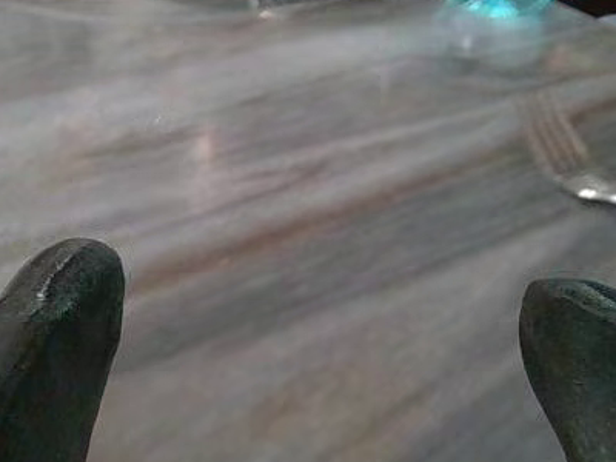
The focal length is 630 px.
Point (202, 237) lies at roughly 172 mm from the camera.
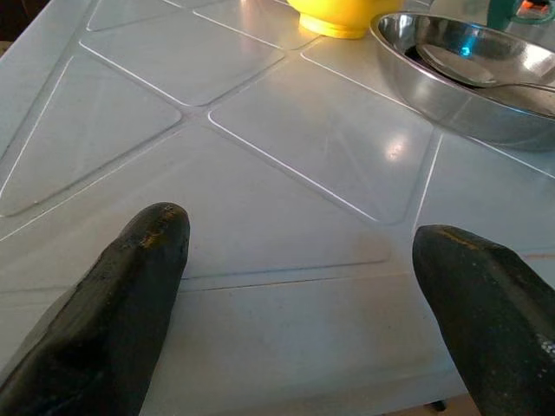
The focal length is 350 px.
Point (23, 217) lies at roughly 107 mm from the camera.
